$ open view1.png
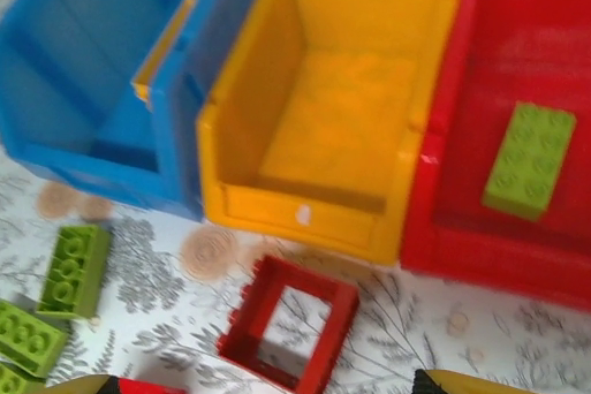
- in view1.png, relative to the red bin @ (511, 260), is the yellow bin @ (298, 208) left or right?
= left
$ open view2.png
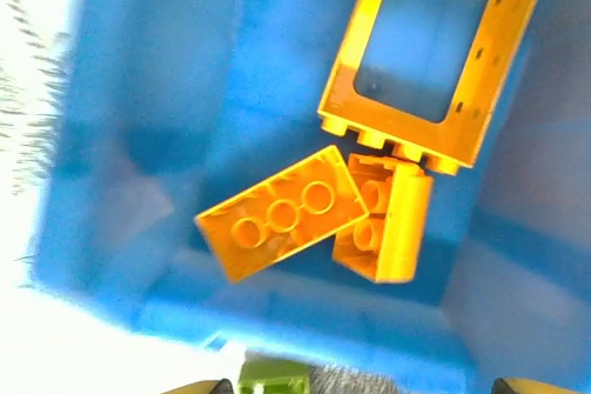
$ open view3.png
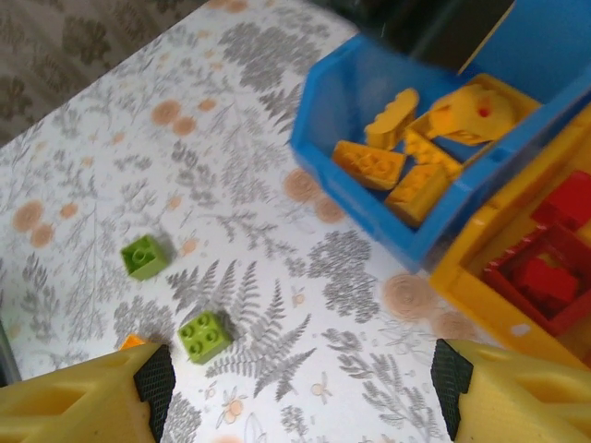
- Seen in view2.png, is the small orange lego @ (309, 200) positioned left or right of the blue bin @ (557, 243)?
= left
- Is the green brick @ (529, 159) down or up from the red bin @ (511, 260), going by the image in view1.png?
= up
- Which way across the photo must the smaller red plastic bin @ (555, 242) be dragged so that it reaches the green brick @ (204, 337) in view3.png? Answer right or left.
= left
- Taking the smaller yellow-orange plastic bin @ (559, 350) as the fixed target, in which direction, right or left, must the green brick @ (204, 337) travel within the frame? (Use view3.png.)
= right
